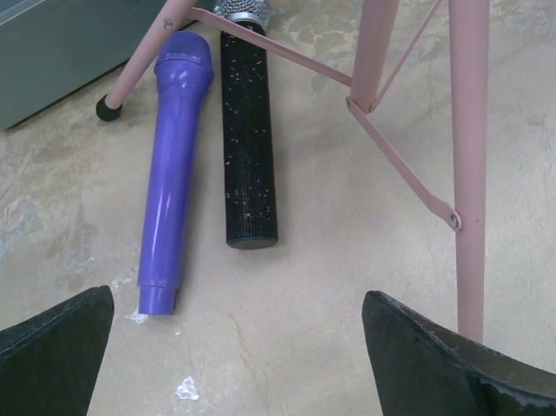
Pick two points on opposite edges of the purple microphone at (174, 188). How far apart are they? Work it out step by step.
Physical size: about 23.1 cm
Endpoints: (164, 313), (187, 31)
Size in pixels = sqrt((187 - 164)^2 + (313 - 31)^2) = 283 px
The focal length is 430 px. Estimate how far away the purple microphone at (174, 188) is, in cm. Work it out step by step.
Depth = focal length * physical size / size in pixels = 430 * 23.1 / 283 = 35.1 cm
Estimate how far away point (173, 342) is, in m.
0.329
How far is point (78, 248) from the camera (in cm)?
36.0
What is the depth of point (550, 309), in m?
0.304
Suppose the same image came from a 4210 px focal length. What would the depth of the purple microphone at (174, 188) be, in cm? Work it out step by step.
Depth = focal length * physical size / size in pixels = 4210 * 23.1 / 283 = 343.6 cm
